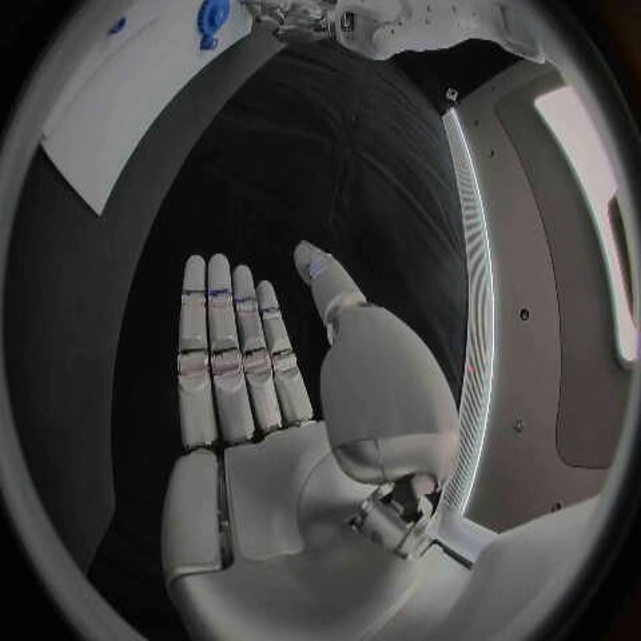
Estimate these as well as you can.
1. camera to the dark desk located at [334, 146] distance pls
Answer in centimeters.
73.6
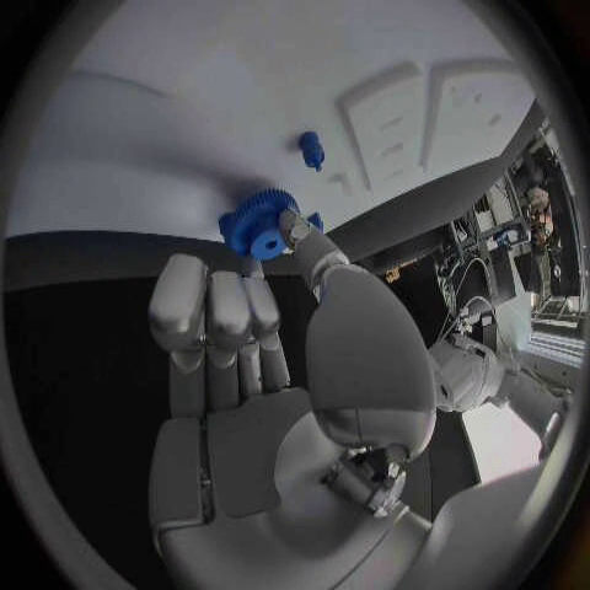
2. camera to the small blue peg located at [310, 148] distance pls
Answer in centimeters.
8.6
